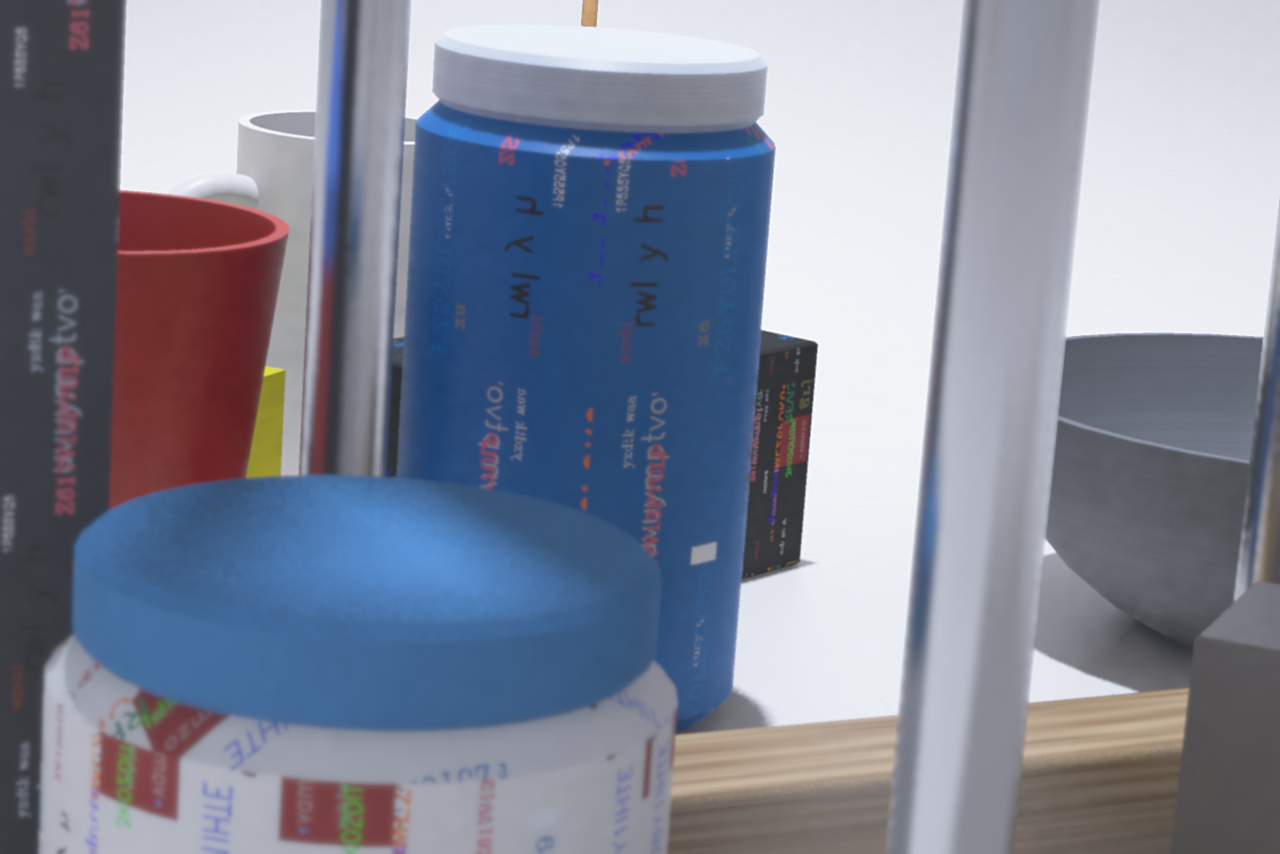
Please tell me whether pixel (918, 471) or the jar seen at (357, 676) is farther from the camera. pixel (918, 471)
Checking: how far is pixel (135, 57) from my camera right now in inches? 75.6 inches
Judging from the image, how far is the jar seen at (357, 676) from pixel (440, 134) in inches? 11.5 inches
